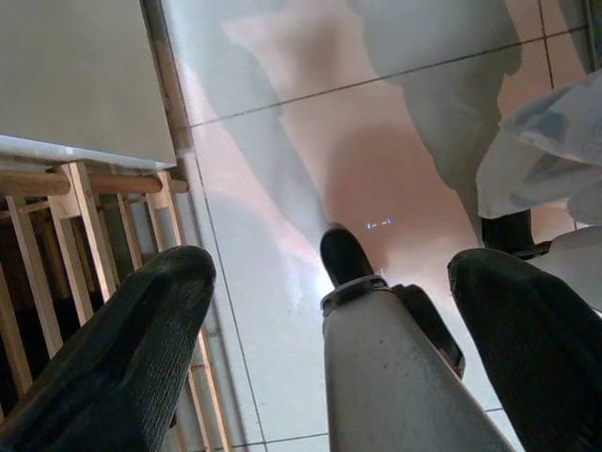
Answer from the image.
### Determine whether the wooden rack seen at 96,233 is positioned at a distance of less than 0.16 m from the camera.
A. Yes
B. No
B.

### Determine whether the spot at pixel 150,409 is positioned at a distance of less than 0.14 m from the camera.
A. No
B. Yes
B.

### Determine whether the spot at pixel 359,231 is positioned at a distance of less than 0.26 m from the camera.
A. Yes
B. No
B.

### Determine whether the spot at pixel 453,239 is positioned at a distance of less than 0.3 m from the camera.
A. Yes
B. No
B.

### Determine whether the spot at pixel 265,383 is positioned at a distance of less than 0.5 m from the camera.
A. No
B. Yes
A.

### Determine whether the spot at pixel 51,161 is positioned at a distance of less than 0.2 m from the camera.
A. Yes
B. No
B.

